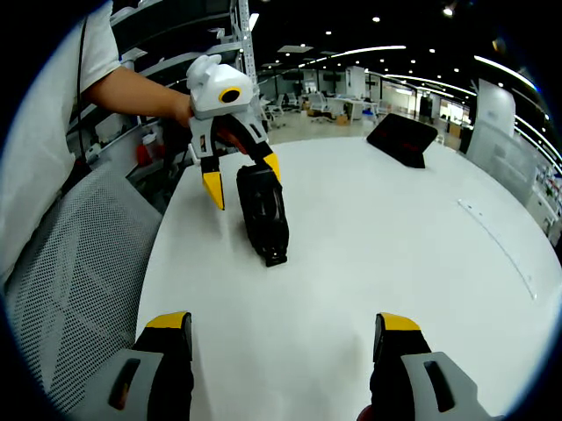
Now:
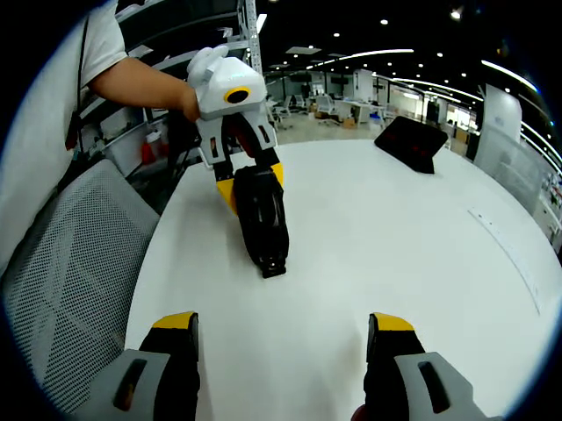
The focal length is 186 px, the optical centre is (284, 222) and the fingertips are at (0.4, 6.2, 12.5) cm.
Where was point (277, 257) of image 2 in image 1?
[279, 247]
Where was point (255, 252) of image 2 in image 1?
[258, 243]
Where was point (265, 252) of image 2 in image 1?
[267, 243]
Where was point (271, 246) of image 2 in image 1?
[273, 236]
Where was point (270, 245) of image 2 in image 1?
[272, 235]
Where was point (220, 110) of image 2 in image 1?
[214, 110]
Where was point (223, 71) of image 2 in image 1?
[218, 74]
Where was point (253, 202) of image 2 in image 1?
[256, 197]
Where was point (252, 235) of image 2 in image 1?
[255, 227]
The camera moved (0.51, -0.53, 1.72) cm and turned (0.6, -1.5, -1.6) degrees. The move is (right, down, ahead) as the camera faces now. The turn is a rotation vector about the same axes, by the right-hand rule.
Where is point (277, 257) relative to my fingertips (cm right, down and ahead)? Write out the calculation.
Match in image 1: (279, 247)
Lens distortion: small
Without the rotation = (279, 247) rotated by (-0.6, 1.5, 1.6) degrees = (283, 249)
Shift in y = 249 - 257 = -8 px, too small to triangulate
Depth ≈ 17.6 cm
Right of the camera = (x - centre x) × depth / focal length = (277 - 284) × 17.6 / 186 = -0.7 cm
Down from the camera = (y - centre y) × depth / focal length = (257 - 222) × 17.6 / 186 = 3.3 cm
Offset = (right, down, depth) - fingertips = (-0.7, 3.3, 17.6) - (0.4, 6.2, 12.5) = (-1.1, -2.9, 5.1) cm
Between the fingers? no
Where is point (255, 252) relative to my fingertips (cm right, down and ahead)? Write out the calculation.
Match in image 1: (258, 243)
Lens distortion: small
Without the rotation = (258, 243) rotated by (-0.6, 1.5, 1.6) degrees = (262, 244)
Shift in y = 244 - 252 = -8 px, too small to triangulate
Depth ≈ 17.6 cm
Right of the camera = (x - centre x) × depth / focal length = (255 - 284) × 17.6 / 186 = -2.7 cm
Down from the camera = (y - centre y) × depth / focal length = (252 - 222) × 17.6 / 186 = 2.8 cm
Offset = (right, down, depth) - fingertips = (-2.7, 2.8, 17.6) - (0.4, 6.2, 12.5) = (-3.1, -3.4, 5.1) cm
Between the fingers? no
